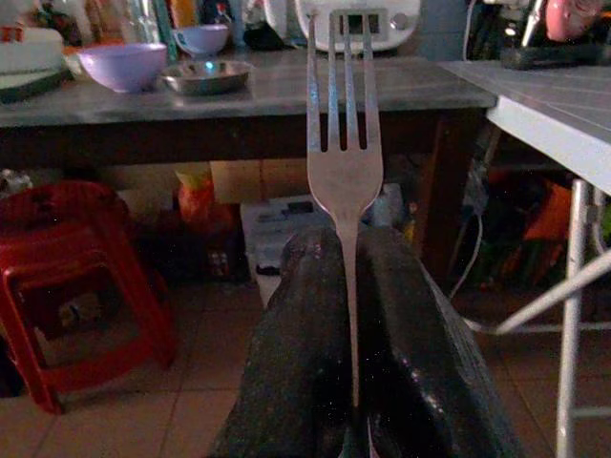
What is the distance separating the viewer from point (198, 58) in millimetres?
957

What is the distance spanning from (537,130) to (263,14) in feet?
2.715

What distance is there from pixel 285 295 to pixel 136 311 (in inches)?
37.51

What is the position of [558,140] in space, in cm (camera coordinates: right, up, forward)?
(27.6, 9.0, 41.8)

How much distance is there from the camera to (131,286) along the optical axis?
0.894 meters

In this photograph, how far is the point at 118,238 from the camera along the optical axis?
0.860 m

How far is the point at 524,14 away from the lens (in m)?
0.795

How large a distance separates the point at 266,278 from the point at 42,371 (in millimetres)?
550

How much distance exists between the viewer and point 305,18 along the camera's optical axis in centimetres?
85.5

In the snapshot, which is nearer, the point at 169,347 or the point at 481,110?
the point at 481,110

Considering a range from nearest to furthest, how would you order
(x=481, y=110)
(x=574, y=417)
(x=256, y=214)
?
(x=481, y=110), (x=574, y=417), (x=256, y=214)

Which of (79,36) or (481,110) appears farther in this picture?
(79,36)

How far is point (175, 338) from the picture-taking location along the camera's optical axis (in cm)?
104.7

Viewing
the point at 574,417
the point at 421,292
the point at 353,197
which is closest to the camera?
the point at 421,292

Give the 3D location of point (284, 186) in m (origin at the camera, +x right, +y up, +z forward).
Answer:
(-0.062, 0.108, 1.132)

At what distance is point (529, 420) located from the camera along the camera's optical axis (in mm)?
860

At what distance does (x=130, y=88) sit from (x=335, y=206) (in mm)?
636

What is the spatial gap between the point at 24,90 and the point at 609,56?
0.997 metres

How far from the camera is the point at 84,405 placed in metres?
0.938

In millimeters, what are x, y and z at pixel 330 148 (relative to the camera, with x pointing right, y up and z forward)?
(8, 23, 116)

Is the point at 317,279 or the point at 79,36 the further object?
the point at 79,36

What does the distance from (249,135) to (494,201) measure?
2.358 ft

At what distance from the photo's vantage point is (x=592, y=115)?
1.392ft
